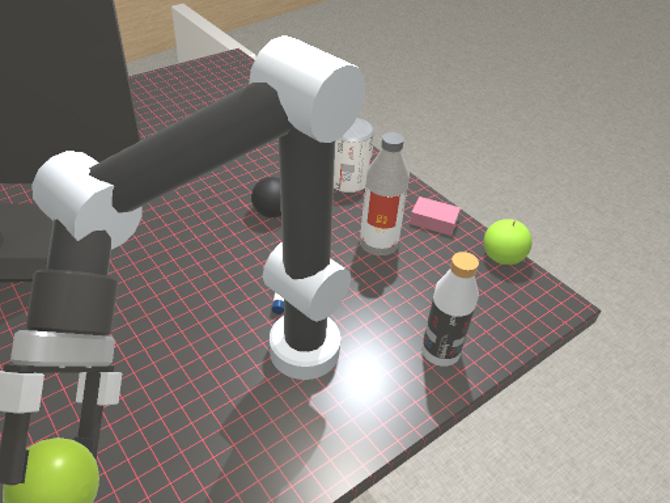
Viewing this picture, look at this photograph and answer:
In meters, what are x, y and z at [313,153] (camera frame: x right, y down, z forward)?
(-0.019, -0.088, 0.538)

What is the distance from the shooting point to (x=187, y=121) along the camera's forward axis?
52.0 centimetres

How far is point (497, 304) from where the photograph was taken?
0.86 m

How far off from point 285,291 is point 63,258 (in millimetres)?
236

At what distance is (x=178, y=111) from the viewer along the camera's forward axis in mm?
1206

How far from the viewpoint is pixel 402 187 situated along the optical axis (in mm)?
845

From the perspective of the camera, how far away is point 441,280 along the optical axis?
71.2 centimetres

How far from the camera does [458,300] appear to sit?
69.8 centimetres

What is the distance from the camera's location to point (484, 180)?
2686 mm

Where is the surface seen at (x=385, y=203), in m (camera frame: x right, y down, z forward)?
(0.072, -0.069, 0.856)

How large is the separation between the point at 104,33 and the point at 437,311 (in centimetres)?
51.1

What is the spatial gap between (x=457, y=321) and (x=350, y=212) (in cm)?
33.9

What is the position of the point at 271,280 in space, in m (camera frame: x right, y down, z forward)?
(-0.072, 0.033, 0.678)

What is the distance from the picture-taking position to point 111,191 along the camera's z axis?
529mm

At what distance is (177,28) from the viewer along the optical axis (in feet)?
7.26
